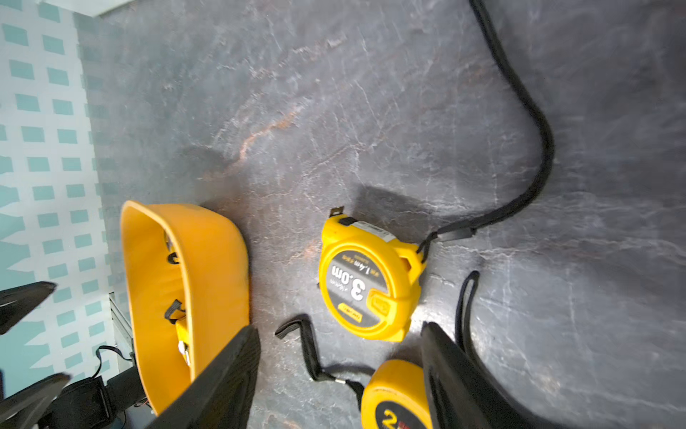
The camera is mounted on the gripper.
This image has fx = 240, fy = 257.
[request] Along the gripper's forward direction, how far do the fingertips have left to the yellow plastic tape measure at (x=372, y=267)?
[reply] 39 mm
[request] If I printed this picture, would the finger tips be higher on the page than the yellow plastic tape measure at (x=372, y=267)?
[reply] no
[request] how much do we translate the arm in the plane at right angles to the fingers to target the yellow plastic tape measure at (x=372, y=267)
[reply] right by 18 mm; up by 4 mm
